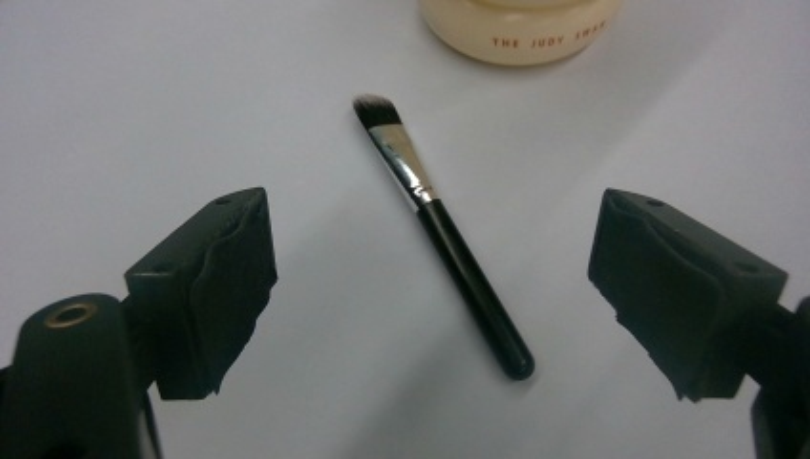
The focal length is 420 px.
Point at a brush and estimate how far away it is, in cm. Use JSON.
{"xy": [444, 238], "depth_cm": 16.7}
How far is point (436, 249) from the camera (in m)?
0.170
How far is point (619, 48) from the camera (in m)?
0.211
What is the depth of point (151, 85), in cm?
22.5
